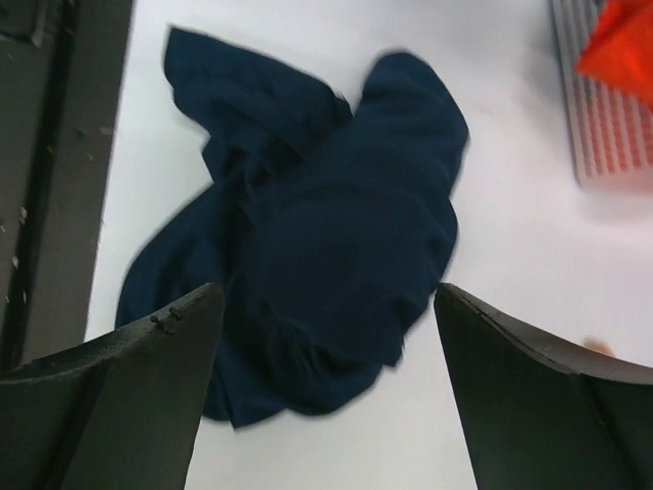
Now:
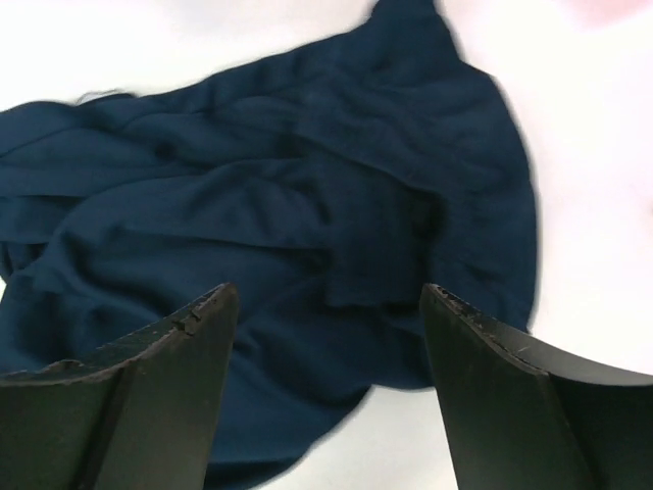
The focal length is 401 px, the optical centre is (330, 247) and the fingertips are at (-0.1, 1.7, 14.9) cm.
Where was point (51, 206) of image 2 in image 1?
[286, 151]
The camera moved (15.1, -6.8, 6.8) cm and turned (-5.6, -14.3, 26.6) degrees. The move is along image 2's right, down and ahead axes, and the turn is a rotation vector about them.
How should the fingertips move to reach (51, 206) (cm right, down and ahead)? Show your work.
Same point in image 1: (286, 151)
Lens distortion: small
Corrected for the turn = (286, 151) rotated by (5.6, 14.3, -26.6) degrees = (335, 118)
Disparity in x = 335 - 51 = 284 px
Pixels from centre = 335 - 330 = 5 px
Depth = (focal length * move right - pixels from centre * move ahead) / disparity = (401 * 15.1 - 5 * 6.8) / 284 = (6055.1 - 34) / 284 = 6021.1 / 284 = 21.2 cm
Right of the camera: about -15.0 cm
Down from the camera: about -2.2 cm
Offset = (right, down, depth) - fingertips = (-15.0, -2.2, 21.2) - (-0.1, 1.7, 14.9) = (-14.9, -3.9, 6.3) cm
If I closed now, would that point be between the fingertips? no
